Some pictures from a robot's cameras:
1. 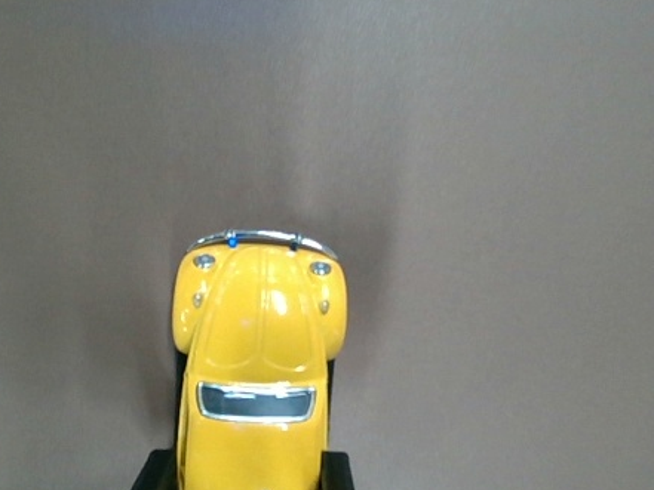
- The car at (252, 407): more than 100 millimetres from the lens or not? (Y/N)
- Y
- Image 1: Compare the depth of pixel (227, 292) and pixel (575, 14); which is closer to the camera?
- Out of pixel (227, 292) and pixel (575, 14), closest to the camera is pixel (227, 292).
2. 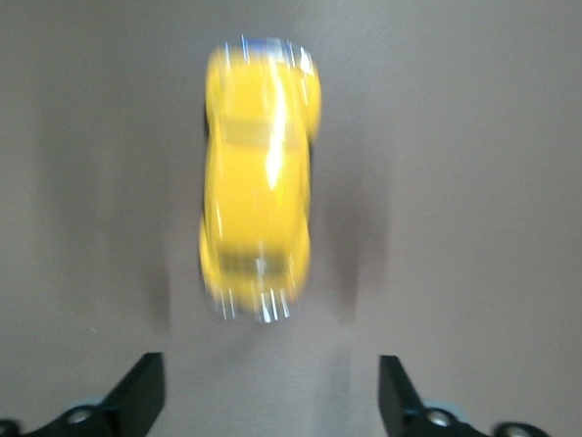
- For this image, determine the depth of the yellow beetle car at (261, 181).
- The distance between the lens and the yellow beetle car at (261, 181) is 138 millimetres.
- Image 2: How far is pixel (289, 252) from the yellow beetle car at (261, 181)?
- Taking depth into account, pixel (289, 252) and the yellow beetle car at (261, 181) are 29 millimetres apart.
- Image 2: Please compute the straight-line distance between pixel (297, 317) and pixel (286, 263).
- Measured in 3D, the distance from pixel (297, 317) to pixel (286, 263) is 45 millimetres.
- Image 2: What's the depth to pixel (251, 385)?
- Pixel (251, 385) lies at roughly 180 millimetres from the camera.
